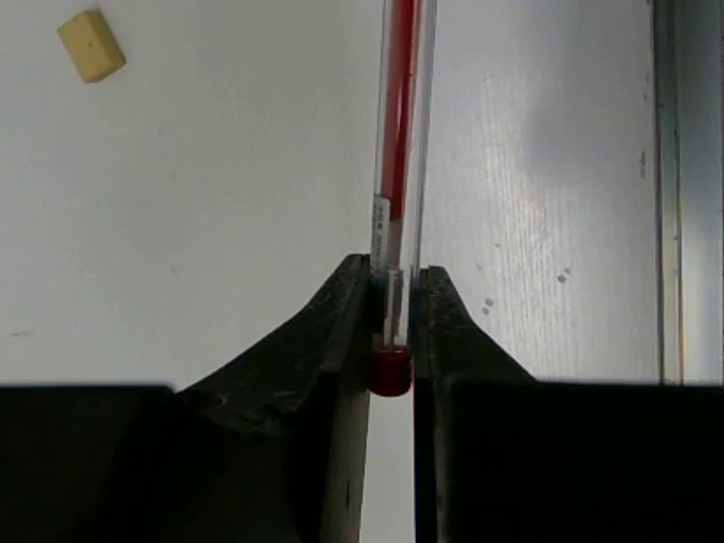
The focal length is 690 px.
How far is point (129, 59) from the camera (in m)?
0.375
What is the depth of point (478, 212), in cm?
34.6
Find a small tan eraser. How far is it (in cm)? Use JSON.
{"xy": [92, 46], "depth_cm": 36.7}
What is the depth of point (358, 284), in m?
0.125
